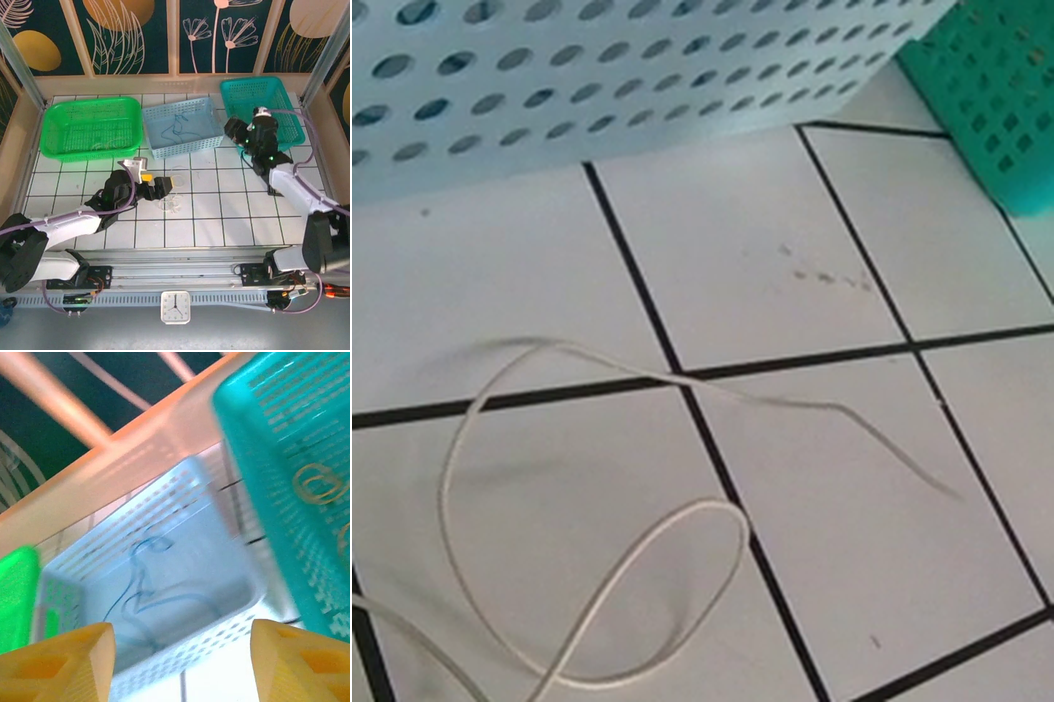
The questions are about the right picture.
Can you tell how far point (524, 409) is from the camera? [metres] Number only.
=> 0.250
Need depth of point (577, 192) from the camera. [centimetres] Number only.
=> 29.9
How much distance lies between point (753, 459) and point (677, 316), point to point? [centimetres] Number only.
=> 4.8
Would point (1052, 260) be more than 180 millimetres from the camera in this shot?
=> yes
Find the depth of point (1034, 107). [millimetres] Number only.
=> 385
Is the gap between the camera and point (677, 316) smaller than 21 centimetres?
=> no
